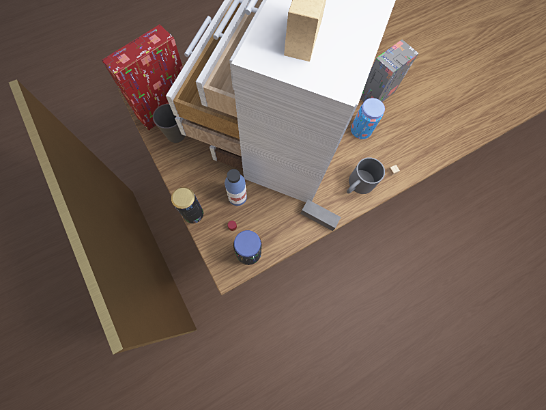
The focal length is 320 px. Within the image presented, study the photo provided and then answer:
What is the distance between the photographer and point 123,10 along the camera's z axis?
6.239ft

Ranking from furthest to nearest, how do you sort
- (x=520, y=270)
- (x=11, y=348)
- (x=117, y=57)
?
(x=520, y=270) → (x=11, y=348) → (x=117, y=57)

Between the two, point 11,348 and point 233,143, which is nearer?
point 233,143

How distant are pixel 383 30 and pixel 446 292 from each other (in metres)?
1.303

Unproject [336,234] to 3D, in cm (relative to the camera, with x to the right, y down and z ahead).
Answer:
(30.0, 14.1, 151.0)

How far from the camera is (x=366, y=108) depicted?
33.22 inches

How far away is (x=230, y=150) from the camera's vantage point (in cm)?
80.1

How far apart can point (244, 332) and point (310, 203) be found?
0.782 m

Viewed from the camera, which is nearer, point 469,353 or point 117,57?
point 117,57

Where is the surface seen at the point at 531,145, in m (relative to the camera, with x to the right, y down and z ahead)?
(1.397, -0.323, 1.718)

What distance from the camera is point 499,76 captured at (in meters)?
1.047

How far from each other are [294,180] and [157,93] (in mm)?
435

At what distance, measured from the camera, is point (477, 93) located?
40.15 inches

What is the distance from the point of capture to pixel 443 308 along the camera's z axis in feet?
4.664

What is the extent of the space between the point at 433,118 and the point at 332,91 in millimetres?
660

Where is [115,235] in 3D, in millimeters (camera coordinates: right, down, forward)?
(-461, 89, 931)

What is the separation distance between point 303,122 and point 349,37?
0.149 metres

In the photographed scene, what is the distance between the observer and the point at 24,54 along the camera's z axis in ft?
5.803

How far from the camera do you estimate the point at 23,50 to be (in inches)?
69.92

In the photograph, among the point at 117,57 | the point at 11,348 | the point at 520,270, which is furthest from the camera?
the point at 520,270

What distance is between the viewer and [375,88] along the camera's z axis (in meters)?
0.916

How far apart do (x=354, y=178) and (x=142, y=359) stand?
1128 millimetres

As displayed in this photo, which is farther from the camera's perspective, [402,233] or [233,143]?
[402,233]
